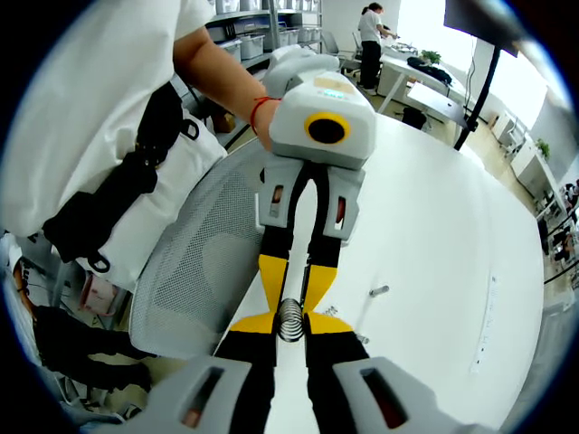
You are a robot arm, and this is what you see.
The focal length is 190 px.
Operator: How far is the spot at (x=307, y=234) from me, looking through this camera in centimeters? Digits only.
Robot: 38.1
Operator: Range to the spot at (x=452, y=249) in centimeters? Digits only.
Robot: 33.9
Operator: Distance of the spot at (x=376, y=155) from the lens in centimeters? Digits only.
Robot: 47.8
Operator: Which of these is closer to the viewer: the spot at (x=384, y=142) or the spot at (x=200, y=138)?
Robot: spot at (x=200, y=138)
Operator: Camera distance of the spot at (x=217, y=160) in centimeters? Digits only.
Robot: 30.4
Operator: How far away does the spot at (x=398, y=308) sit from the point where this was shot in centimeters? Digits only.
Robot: 29.9
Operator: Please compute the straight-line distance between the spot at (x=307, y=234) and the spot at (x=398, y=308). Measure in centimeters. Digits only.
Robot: 23.8
